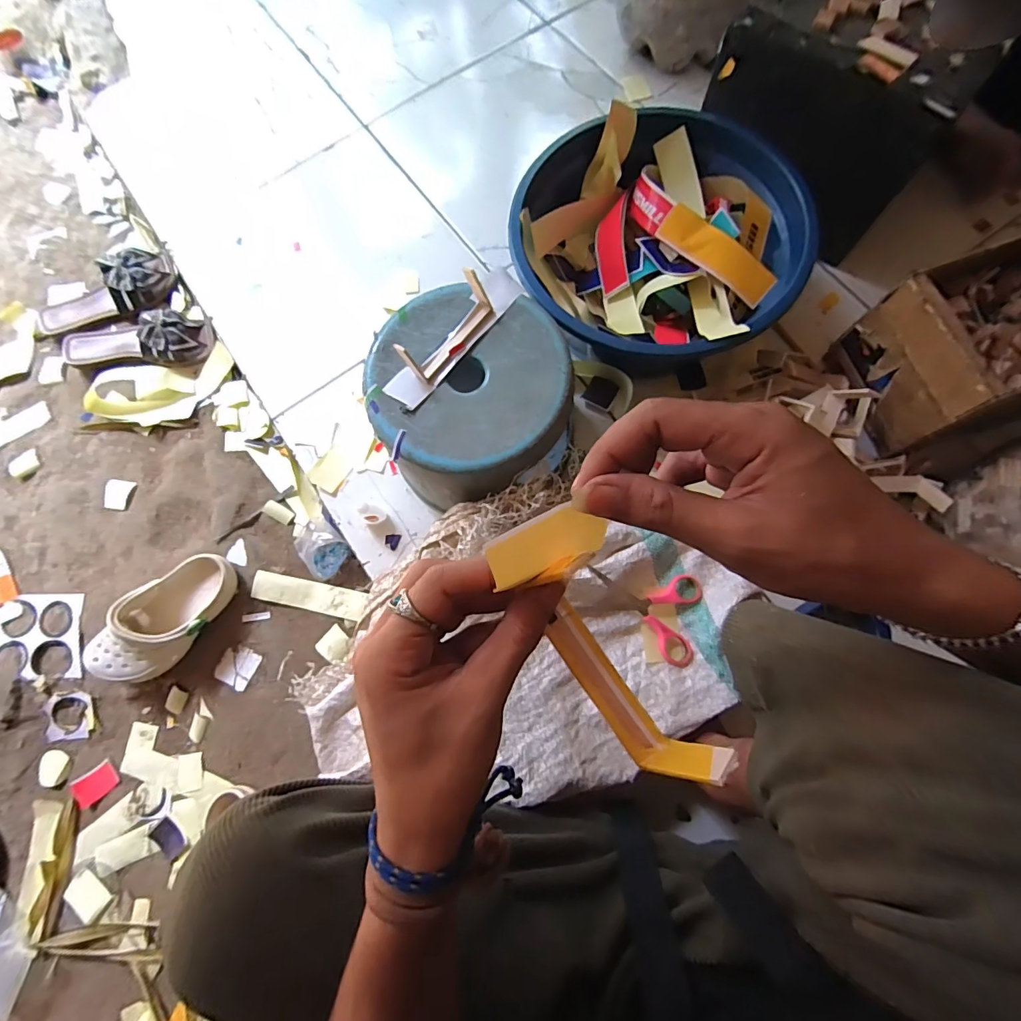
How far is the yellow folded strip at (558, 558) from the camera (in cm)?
21.8
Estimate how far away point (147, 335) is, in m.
0.796
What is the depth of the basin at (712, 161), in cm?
61.2
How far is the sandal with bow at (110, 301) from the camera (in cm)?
84.1
